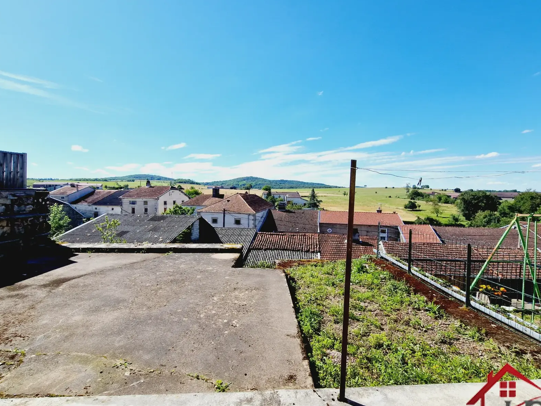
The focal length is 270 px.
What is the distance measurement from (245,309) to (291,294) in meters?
0.95

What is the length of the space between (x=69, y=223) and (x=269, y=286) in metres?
30.3

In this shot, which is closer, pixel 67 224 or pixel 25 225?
pixel 25 225

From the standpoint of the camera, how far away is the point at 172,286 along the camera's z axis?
399 centimetres

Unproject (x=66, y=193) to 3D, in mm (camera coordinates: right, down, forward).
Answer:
(-34238, -1477, 46526)

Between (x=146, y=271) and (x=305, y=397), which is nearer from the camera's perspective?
(x=305, y=397)

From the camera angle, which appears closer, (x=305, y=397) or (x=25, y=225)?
(x=305, y=397)

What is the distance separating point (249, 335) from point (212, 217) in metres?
25.0

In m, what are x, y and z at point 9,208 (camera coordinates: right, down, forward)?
(-4.34, 0.09, 4.63)

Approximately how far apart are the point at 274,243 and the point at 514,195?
55.6 meters

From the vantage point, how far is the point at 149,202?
4072 centimetres

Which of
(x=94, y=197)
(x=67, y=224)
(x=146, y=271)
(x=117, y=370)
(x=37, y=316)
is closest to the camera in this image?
(x=117, y=370)

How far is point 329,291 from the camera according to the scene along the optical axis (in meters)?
4.30

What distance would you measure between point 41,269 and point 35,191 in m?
1.49

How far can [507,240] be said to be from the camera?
17.7 metres

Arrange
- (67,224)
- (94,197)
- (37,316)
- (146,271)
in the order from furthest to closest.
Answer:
(94,197), (67,224), (146,271), (37,316)

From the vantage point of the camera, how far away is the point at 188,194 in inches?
2045

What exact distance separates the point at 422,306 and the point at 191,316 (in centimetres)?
314

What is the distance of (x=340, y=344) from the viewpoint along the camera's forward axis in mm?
2723

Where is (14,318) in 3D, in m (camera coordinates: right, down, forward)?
(-2.70, 1.23, 2.94)

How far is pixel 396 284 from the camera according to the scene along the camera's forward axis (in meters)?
4.50

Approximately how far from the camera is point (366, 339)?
2.94 m

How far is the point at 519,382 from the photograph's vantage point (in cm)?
195
